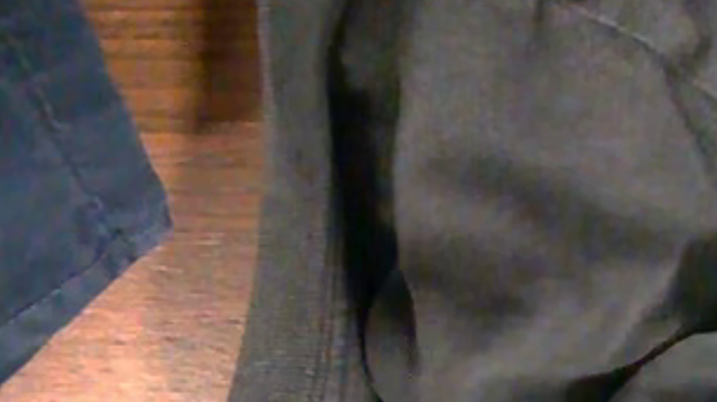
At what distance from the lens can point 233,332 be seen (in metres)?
0.202

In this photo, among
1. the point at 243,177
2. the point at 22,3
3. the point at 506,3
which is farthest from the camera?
the point at 243,177

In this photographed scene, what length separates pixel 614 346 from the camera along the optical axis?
0.166 metres

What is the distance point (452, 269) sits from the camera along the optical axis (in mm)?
165

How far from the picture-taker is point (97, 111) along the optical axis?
5.47 inches

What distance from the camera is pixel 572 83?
0.506 feet

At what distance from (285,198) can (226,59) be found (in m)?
0.040

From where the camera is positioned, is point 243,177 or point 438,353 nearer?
point 438,353

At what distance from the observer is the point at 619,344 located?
0.543 feet

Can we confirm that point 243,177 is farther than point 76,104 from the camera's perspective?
Yes

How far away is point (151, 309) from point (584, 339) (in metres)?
0.108

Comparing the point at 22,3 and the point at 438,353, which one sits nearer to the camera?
the point at 22,3

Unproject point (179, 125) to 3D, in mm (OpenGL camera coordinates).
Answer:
(-40, 17, -190)

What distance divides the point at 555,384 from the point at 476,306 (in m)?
0.028

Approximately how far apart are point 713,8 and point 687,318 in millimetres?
68

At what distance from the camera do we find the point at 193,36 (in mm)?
185

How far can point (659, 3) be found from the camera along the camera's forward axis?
148mm

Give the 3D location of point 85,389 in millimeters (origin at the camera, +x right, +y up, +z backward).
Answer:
(-69, -49, -212)

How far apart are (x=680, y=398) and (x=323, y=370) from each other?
0.083 m

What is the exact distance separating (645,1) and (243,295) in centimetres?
11.8

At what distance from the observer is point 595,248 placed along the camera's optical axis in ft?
0.531

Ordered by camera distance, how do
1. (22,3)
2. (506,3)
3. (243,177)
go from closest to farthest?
(22,3) < (506,3) < (243,177)

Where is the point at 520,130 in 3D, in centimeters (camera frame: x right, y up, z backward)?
(3.4, 1.5, -15.8)
